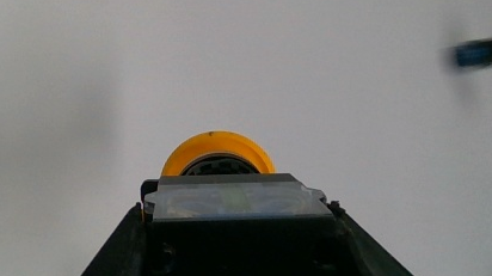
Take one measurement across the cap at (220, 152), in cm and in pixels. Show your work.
Actual span ≈ 2.7 cm
Edge pixels: (170, 154), (266, 151)
Span in the image = √((266 - 170)² + (154 - 151)²) = 96 px
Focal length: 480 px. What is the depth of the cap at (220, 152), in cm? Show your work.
Depth = focal length · actual span / span in the image = 480 · 2.7 / 96 = 13.5 cm
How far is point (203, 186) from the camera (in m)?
0.101
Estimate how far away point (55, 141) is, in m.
0.227
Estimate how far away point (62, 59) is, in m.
0.240
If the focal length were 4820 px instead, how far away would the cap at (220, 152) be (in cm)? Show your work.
Depth = focal length · actual span / span in the image = 4820 · 2.7 / 96 = 135.6 cm
